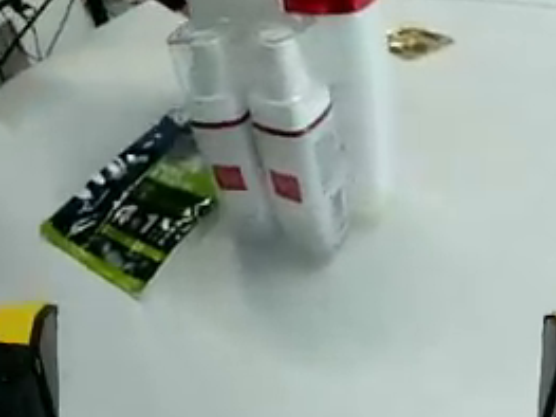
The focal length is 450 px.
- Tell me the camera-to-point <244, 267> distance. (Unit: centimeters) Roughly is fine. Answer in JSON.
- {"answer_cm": 24}
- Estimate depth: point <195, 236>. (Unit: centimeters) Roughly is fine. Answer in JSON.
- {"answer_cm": 26}
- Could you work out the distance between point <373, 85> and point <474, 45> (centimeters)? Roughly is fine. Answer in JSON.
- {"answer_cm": 25}
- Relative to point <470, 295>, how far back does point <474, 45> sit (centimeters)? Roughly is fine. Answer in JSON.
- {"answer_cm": 18}
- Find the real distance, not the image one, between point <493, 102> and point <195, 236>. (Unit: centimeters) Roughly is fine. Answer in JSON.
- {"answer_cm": 23}
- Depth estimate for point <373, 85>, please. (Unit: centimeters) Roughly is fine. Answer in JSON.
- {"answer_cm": 19}
